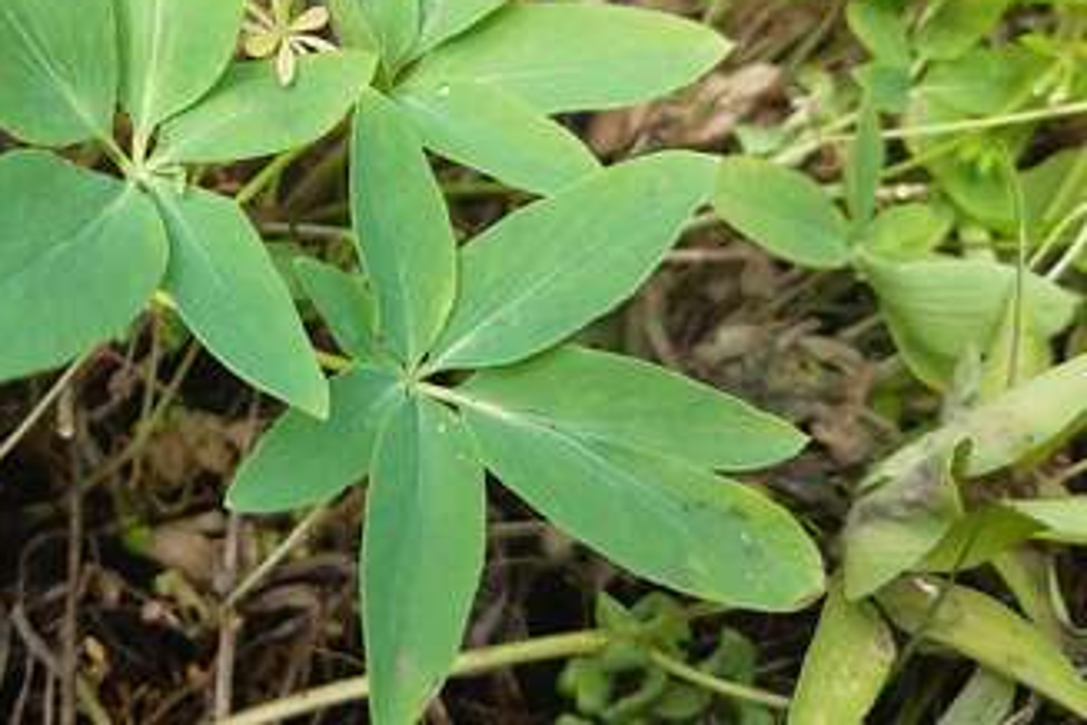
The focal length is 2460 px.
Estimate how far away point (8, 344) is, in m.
0.257
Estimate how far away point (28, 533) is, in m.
0.345
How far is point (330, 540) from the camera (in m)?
0.344
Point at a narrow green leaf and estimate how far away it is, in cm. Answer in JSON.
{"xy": [653, 510], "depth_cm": 28.3}
